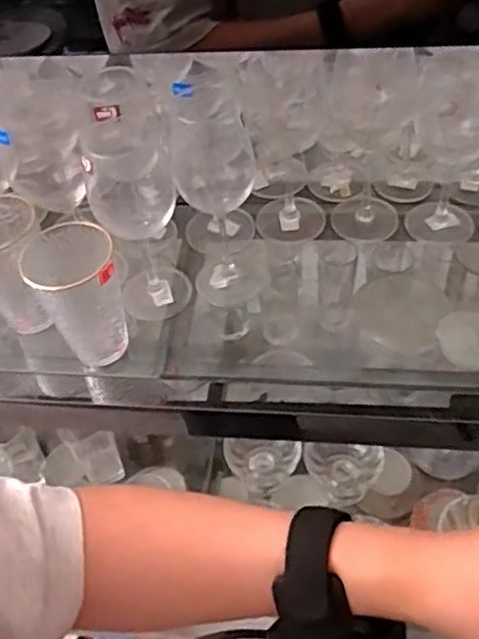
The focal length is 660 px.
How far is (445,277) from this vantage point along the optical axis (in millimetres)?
957

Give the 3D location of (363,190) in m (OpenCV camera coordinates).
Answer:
(0.145, -0.152, 0.761)

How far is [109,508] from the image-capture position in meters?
0.37

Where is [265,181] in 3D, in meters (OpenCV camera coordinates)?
(0.032, -0.169, 0.793)

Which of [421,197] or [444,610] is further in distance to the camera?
[421,197]

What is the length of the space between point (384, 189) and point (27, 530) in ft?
1.87

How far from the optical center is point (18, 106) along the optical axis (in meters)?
0.77

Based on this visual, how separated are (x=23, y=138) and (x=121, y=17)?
17.6cm

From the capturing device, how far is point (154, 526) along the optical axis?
14.10 inches

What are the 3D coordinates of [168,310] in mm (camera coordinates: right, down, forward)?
(-73, -10, 677)

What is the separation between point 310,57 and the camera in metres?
0.74

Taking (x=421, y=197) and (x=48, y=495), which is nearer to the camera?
(x=48, y=495)

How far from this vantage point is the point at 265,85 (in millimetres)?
753

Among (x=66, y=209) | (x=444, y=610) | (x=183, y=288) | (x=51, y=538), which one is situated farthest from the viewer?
(x=183, y=288)

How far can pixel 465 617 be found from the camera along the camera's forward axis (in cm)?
28.9

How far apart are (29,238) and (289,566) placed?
37.7 cm

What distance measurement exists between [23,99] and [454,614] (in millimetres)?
711

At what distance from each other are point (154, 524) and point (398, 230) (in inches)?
19.32

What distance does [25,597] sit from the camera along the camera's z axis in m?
0.33

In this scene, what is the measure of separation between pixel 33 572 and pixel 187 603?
0.08 meters

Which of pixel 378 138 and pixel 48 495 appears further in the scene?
pixel 378 138

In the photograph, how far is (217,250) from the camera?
2.474ft

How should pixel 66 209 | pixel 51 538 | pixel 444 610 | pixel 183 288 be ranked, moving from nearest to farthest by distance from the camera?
pixel 444 610, pixel 51 538, pixel 66 209, pixel 183 288
